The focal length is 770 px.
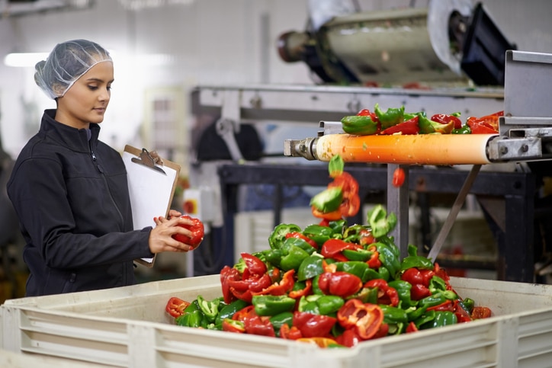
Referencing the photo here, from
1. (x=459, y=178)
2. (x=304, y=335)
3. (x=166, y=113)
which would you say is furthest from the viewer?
(x=166, y=113)

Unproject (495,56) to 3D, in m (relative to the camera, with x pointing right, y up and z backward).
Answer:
(1.36, 0.79, -4.74)

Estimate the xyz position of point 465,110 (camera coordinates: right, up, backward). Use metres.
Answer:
(1.01, 0.39, -4.07)

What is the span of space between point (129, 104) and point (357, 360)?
445 inches

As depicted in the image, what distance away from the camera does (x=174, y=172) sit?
2.59m

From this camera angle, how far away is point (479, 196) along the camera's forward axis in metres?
3.77

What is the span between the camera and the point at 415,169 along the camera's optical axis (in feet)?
13.3

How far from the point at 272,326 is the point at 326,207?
388 mm

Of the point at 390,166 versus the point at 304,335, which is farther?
the point at 390,166

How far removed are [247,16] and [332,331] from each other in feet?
29.9

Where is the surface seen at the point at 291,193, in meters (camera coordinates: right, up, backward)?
(0.18, -0.12, -9.00)

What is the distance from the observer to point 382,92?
4.34 m

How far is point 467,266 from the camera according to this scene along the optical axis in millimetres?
4711

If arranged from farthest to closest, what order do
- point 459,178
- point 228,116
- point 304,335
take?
point 228,116
point 459,178
point 304,335

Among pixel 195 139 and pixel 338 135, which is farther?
pixel 195 139

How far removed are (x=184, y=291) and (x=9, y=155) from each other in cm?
639

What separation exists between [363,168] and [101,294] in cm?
218

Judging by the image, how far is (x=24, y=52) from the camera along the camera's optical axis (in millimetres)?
13297

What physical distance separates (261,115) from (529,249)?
2.06m

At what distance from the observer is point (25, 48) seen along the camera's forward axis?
13336 millimetres

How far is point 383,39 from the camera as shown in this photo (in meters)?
5.00

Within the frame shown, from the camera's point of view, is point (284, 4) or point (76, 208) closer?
point (76, 208)

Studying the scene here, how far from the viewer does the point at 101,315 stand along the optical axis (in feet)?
7.25
